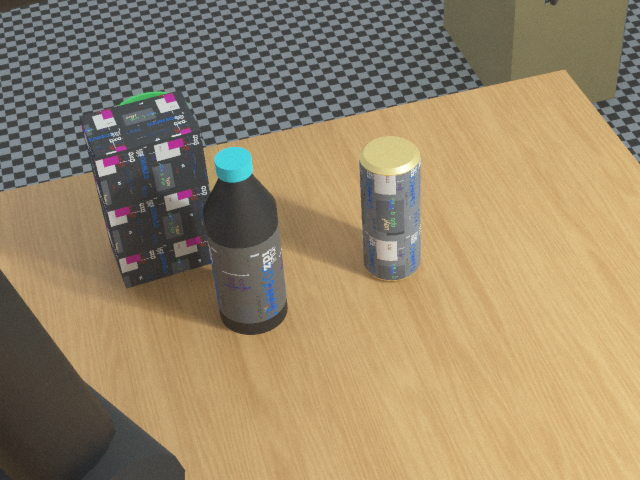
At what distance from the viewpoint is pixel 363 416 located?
97.0 cm

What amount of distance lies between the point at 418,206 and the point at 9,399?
0.474m

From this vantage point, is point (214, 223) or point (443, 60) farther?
point (443, 60)

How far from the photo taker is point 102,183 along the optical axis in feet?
3.320

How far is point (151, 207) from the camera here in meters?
1.048

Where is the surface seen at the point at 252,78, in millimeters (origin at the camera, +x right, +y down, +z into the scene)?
(-153, -365, 2653)

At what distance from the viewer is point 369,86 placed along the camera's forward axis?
260.3 centimetres

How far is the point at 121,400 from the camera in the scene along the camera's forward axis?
998 mm

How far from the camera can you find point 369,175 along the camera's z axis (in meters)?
1.004

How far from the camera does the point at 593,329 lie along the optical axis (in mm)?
1026

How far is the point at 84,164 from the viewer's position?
8.057 ft

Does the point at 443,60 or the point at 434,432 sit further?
the point at 443,60

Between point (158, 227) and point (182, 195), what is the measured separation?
3.9 centimetres

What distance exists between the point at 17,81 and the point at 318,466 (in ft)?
6.476

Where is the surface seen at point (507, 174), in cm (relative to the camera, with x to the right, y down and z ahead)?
(19.0, -6.6, 118.9)

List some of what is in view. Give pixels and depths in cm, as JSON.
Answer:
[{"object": "box", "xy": [150, 185], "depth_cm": 103.2}, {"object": "bottle", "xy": [245, 247], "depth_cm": 97.4}]

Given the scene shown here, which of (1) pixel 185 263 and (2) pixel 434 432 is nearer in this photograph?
(2) pixel 434 432

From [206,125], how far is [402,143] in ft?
5.098
